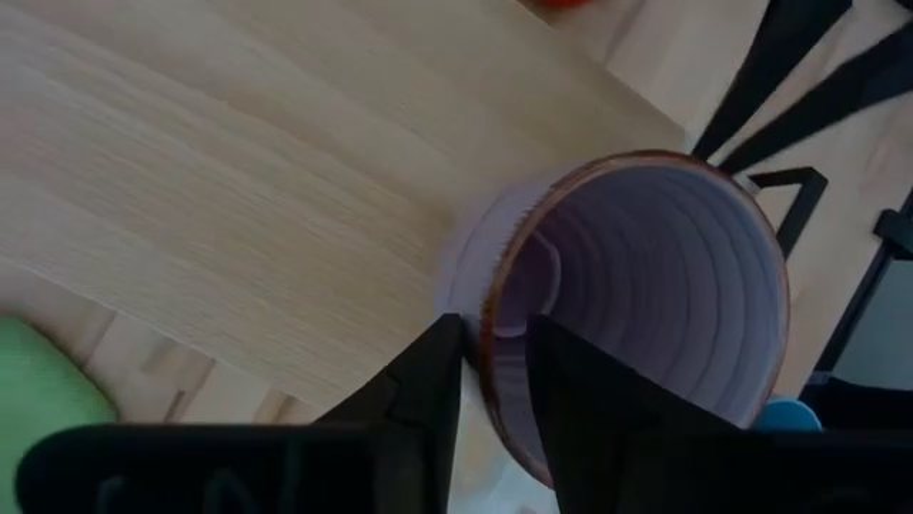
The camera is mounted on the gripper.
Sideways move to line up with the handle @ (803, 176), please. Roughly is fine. Maybe 0.14 m right.
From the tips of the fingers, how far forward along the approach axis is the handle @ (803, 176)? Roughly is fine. Estimated 0.11 m.
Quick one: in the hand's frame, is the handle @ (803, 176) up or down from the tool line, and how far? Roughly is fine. Jog 0.02 m up.
